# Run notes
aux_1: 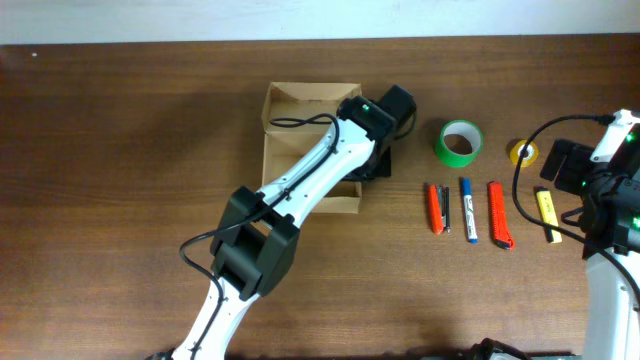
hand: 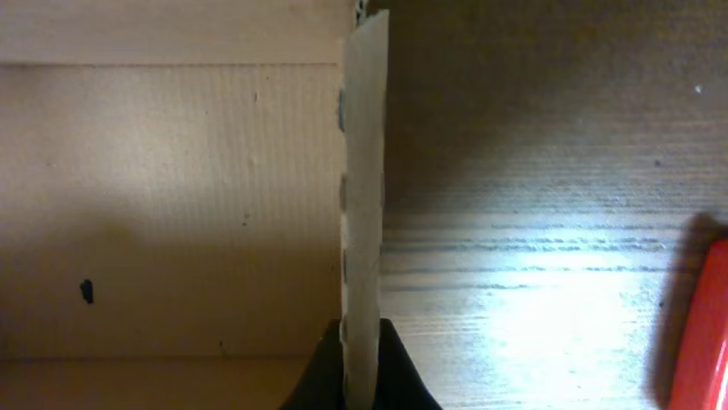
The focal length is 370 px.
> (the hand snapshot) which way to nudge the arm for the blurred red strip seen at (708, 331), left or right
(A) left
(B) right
B
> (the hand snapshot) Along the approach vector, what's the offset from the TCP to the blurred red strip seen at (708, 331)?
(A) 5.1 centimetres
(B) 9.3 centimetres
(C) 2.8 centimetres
A
